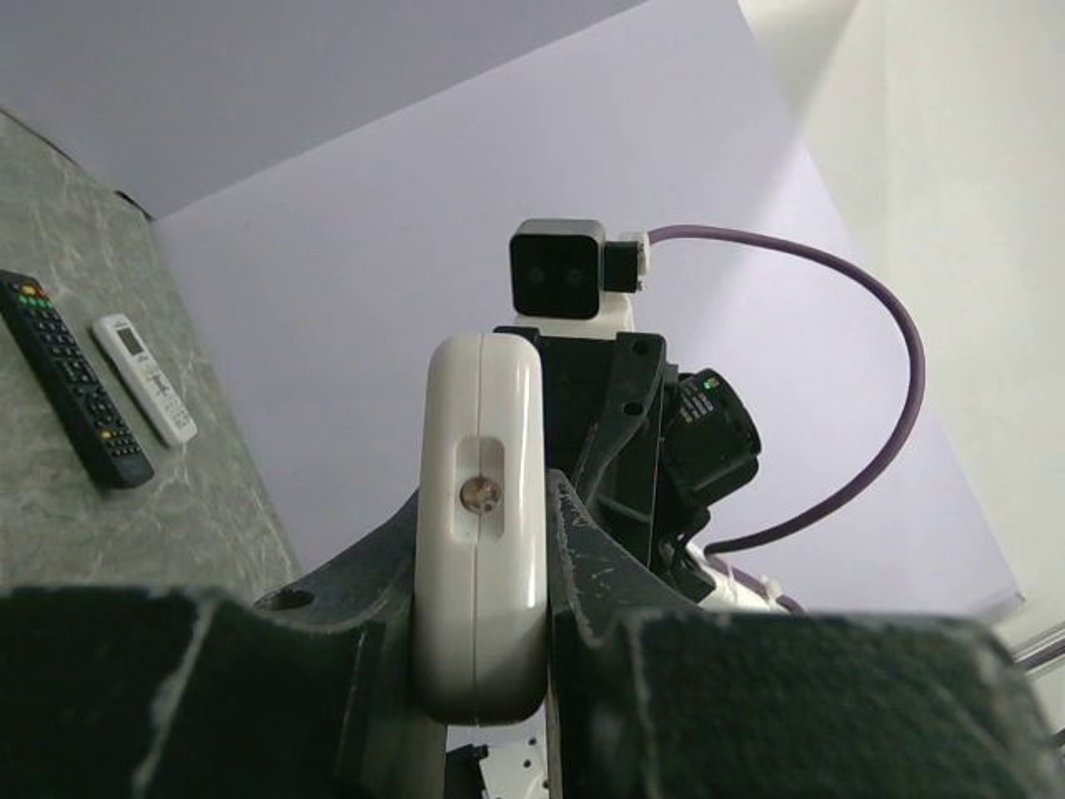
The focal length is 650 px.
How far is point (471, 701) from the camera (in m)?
0.067
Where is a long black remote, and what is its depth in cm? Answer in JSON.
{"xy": [105, 445], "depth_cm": 47.8}
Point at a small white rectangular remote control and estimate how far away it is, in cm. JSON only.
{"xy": [117, 337], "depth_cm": 57.7}
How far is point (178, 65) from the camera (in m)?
0.686
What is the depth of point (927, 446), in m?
0.936
